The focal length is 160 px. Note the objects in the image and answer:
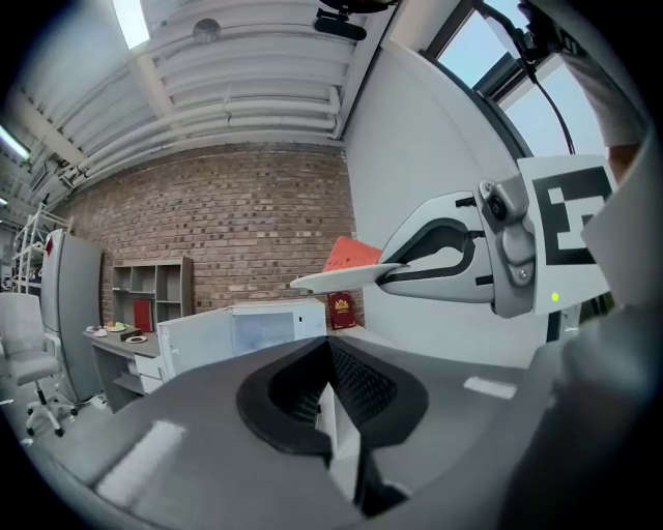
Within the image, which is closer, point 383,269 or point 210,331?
point 383,269

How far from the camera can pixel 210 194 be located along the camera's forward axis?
1.10m

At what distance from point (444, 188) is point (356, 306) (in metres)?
0.98

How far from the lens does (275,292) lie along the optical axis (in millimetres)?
1119

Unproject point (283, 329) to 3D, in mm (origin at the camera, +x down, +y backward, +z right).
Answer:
(398, -873, -267)

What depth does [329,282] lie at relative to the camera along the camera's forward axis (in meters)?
0.15

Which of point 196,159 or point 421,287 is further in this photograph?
point 196,159

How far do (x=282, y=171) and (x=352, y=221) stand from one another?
783mm

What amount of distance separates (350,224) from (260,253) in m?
0.78

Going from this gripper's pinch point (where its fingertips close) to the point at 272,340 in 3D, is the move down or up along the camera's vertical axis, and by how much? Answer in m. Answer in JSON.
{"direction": "down", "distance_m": 0.361}

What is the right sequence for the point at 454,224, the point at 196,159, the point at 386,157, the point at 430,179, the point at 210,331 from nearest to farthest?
the point at 454,224
the point at 210,331
the point at 430,179
the point at 386,157
the point at 196,159

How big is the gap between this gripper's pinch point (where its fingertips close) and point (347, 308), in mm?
1056

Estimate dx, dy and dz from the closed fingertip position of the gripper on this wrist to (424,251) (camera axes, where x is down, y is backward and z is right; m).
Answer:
(-0.066, -0.035, 0.090)

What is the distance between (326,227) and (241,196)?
76.7cm

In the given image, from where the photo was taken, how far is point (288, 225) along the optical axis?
1210 millimetres

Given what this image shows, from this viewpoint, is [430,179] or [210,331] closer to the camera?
[210,331]

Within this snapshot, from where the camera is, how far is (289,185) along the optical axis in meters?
1.26

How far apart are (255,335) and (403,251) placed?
958 millimetres

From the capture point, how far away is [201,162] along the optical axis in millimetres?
1105

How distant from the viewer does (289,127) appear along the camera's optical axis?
45.15 inches

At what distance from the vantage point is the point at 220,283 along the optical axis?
1034 mm

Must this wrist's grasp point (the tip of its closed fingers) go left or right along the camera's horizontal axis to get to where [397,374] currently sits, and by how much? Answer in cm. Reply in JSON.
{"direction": "right", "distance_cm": 2.0}

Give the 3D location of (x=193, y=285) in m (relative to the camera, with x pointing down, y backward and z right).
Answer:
(0.170, -0.977, -1.035)

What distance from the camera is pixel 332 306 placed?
1.10m

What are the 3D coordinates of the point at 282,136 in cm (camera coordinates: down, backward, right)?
(-127.6, -128.2, -45.9)

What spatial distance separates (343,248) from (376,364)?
14.9 cm

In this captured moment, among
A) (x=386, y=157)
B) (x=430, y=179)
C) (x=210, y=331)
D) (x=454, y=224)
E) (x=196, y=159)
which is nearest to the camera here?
(x=454, y=224)
